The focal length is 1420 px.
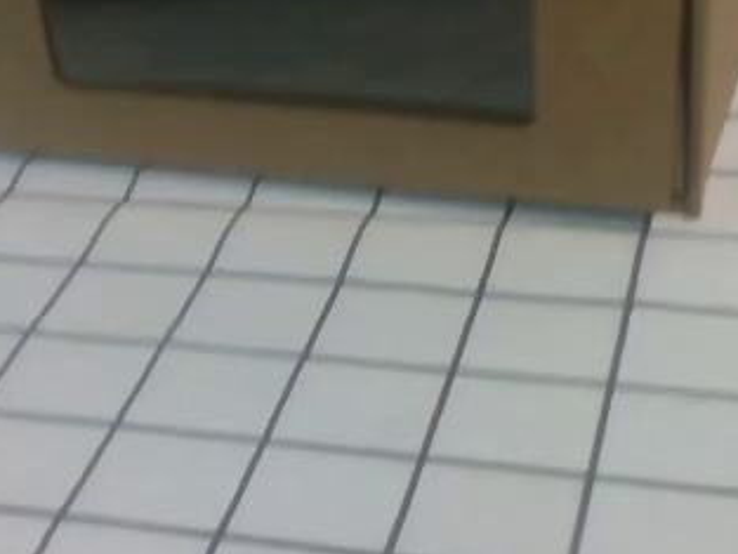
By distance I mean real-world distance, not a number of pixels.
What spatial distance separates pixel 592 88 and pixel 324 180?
0.110m

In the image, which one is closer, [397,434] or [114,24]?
[397,434]

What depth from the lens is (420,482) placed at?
398 millimetres

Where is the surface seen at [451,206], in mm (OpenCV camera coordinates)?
(30, -25, 512)

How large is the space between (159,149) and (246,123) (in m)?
0.041

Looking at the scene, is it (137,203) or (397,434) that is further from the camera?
(137,203)

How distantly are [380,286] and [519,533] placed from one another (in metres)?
0.124

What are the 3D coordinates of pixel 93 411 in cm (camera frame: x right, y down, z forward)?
(-8.5, 4.2, 43.8)

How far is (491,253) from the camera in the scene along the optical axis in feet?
1.593

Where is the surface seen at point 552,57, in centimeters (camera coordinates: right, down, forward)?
(5.9, -7.0, 46.0)

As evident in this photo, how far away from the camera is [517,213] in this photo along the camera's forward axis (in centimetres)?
50.3

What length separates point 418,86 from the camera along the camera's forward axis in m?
0.485

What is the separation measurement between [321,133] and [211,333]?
0.295 ft

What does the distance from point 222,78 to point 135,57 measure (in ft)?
0.110

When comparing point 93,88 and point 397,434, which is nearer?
point 397,434

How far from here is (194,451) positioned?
0.419 metres

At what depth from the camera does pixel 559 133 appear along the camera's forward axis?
47.7 cm

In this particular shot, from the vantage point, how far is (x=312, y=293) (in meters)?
0.478

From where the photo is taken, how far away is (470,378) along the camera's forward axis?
0.433 metres

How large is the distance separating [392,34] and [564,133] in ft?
0.215

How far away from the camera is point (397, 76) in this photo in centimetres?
48.6
